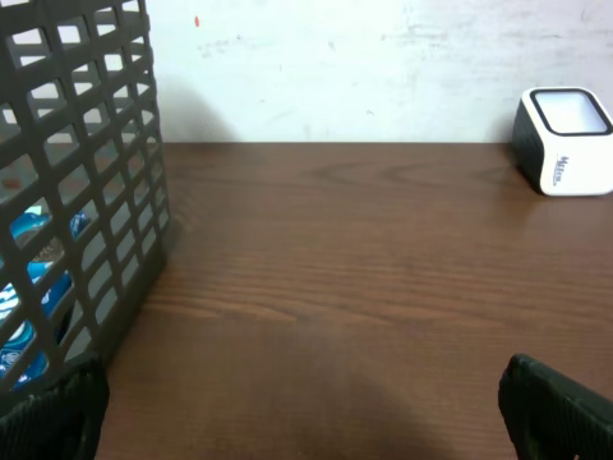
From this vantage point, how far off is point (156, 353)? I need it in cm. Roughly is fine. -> roughly 30 centimeters
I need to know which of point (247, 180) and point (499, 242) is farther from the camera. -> point (247, 180)
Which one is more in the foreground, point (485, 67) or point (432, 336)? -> point (432, 336)
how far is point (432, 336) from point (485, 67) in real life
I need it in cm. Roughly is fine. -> roughly 38 centimeters
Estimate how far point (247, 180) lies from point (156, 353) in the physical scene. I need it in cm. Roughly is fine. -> roughly 27 centimeters
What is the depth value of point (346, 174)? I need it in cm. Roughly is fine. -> roughly 52 centimeters
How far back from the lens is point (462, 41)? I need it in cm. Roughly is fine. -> roughly 51 centimeters
